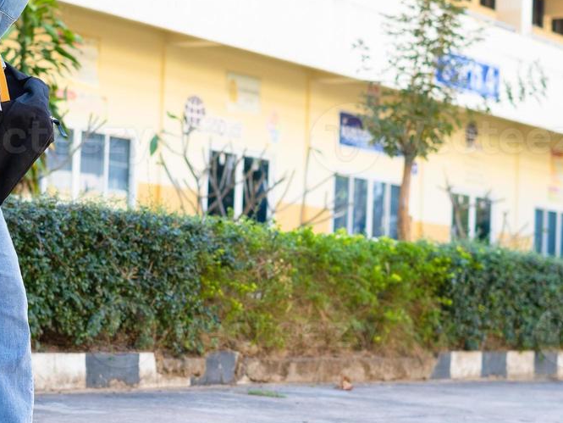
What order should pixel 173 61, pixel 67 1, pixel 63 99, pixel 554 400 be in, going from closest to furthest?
pixel 554 400
pixel 63 99
pixel 67 1
pixel 173 61

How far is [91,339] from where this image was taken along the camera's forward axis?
9175 millimetres

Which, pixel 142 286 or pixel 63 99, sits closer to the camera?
pixel 142 286

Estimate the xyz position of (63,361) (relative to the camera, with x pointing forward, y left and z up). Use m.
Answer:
(8.83, 1.42, -0.98)

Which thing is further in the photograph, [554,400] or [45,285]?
[554,400]

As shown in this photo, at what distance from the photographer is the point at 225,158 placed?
2039 centimetres

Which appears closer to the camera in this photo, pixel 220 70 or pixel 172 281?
pixel 172 281

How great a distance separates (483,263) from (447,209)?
1270 centimetres

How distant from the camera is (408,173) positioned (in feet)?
52.7

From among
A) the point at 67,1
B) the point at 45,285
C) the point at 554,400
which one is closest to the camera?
the point at 45,285

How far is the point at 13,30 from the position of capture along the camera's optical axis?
13.8 metres

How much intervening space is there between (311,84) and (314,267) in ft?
37.8

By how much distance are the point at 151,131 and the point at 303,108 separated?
374 centimetres

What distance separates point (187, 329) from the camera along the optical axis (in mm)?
9839

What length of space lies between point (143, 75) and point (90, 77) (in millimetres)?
1219

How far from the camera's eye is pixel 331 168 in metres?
23.0

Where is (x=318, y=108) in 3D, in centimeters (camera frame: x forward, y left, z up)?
(2272, -62, 172)

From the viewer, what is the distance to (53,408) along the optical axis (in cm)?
756

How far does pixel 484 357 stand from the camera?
44.7ft

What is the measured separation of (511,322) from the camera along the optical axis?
14.0m

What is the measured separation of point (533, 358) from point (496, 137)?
13.1 m

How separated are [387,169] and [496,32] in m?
3.19

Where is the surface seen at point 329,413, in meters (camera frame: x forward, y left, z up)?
(8.32, -0.29, -1.22)
